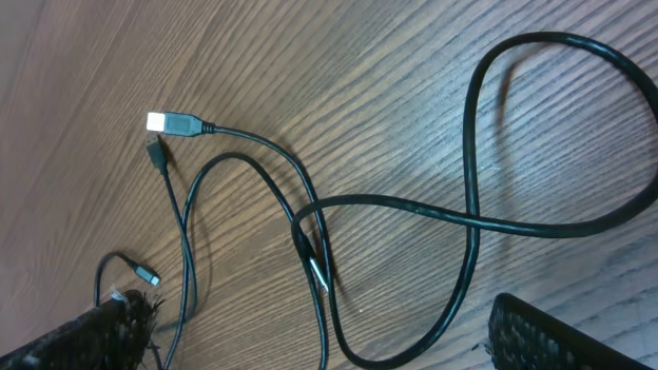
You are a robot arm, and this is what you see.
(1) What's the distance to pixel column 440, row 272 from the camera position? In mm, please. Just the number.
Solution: 203
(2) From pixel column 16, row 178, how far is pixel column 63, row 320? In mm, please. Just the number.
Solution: 239
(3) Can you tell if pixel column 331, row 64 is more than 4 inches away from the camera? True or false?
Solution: true
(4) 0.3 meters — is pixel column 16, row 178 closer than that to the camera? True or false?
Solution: false
